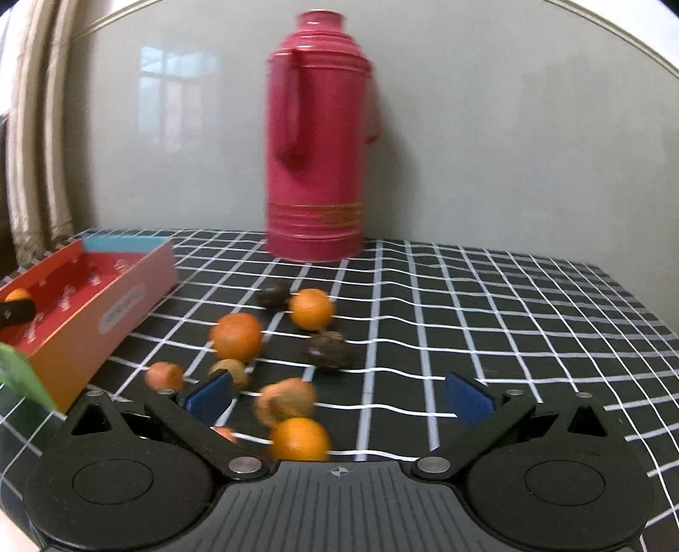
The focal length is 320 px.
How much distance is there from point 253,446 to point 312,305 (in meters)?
0.132

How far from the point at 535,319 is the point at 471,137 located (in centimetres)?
32.3

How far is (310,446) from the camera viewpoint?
145 mm

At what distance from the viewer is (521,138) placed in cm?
45.7

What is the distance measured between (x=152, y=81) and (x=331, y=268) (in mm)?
546

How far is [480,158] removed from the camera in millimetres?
483

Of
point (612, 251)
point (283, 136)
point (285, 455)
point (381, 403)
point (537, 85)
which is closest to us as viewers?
point (285, 455)

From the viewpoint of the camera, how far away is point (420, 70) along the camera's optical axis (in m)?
0.441

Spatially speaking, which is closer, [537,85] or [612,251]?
[537,85]

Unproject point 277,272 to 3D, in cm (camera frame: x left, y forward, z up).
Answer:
(7.7, 39.9, 0.5)

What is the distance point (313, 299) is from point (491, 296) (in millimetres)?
223

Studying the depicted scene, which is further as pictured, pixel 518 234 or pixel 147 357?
pixel 518 234

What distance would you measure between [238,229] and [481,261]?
43.4 centimetres

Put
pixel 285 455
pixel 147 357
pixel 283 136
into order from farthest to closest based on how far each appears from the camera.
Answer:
1. pixel 283 136
2. pixel 147 357
3. pixel 285 455

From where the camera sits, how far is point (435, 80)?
444 millimetres

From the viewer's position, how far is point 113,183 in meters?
0.582

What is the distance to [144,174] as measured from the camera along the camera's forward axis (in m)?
0.567

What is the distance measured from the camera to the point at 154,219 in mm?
602

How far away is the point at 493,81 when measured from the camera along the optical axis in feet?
1.400

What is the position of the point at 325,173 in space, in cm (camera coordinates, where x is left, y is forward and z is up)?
(1.8, 38.8, 12.8)

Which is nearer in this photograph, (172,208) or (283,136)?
(283,136)

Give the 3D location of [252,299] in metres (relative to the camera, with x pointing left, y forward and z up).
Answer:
(0.092, 0.332, -0.025)

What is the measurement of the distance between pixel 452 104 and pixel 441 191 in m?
0.155
